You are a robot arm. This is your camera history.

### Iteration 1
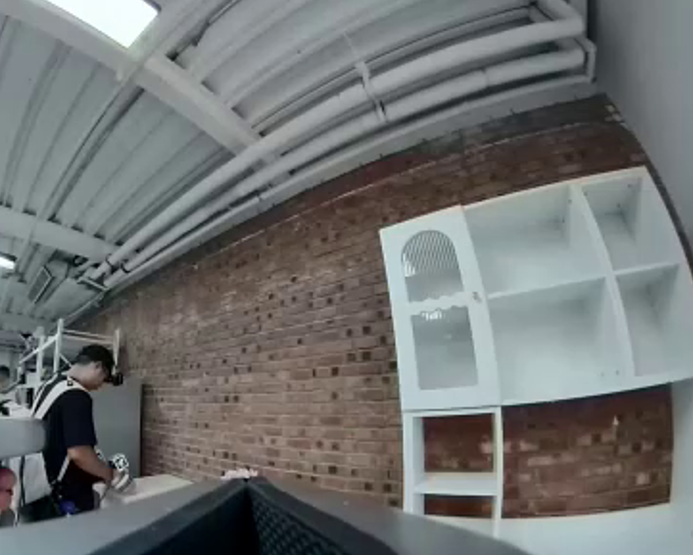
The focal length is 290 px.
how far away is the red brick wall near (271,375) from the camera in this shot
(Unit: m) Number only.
1.44
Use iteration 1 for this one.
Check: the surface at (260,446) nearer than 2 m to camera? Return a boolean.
true

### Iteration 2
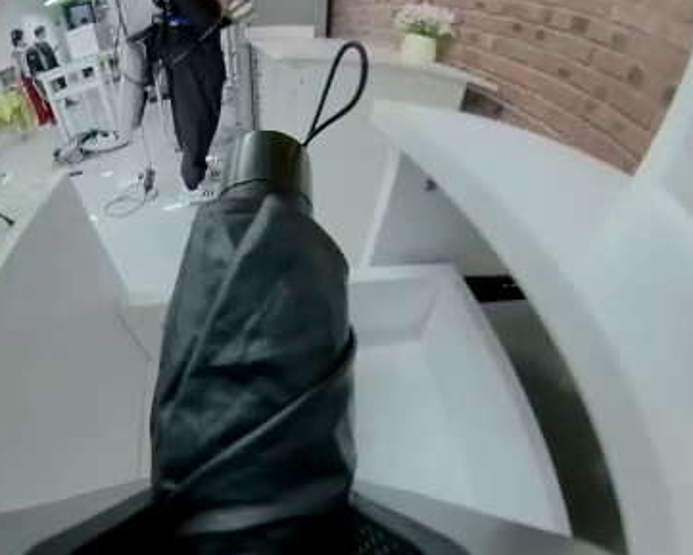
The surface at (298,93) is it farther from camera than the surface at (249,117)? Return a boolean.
false
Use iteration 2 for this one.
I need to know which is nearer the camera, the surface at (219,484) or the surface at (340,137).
surface at (219,484)

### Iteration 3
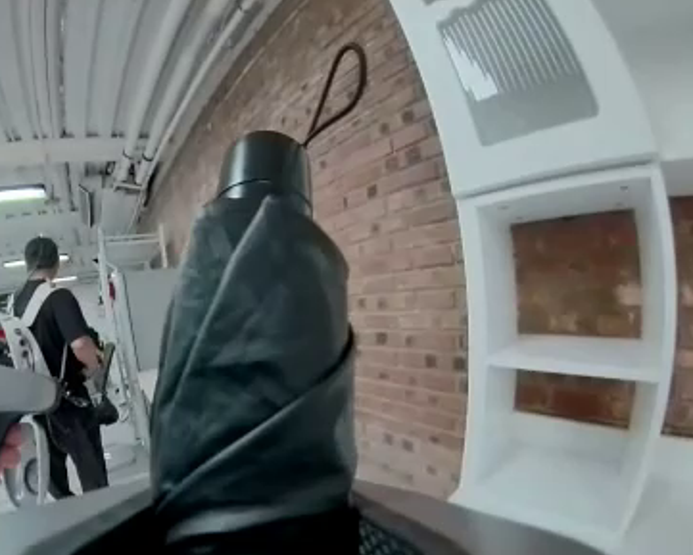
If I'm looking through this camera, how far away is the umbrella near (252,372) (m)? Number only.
0.07
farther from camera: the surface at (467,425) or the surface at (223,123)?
surface at (223,123)
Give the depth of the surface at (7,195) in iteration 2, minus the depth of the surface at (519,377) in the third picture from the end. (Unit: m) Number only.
0.24
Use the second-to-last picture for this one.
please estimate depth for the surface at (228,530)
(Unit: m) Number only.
0.05
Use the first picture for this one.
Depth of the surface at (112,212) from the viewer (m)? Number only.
1.95
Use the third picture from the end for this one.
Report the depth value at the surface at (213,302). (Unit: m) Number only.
1.80
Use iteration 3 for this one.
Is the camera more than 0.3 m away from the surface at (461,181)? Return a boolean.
true
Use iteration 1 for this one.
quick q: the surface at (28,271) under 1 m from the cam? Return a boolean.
false
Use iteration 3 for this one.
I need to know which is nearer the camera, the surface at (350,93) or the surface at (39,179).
surface at (350,93)
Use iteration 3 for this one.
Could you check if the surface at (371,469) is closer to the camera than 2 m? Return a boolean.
true
